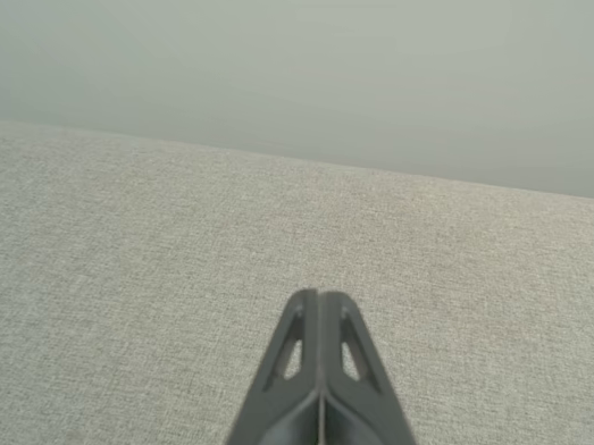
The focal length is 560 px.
What's nearer the camera in this picture, pixel (x=19, y=271) or pixel (x=478, y=22)? Reply in plain English.
Pixel (x=19, y=271) is nearer the lens.
Looking at this photo, would you say pixel (x=25, y=148) is nearer to the camera than pixel (x=552, y=383)? Yes or no?
no
Who's closer to the camera, pixel (x=159, y=255) or pixel (x=212, y=38)? Reply in plain English.
Pixel (x=159, y=255) sits closer.
Range to pixel (x=448, y=73)? Reply in plain English.
Depth: 60.2cm.
From pixel (x=212, y=38), how far is pixel (x=448, y=73)? Reply in plain English.
They're about 26.4cm apart.
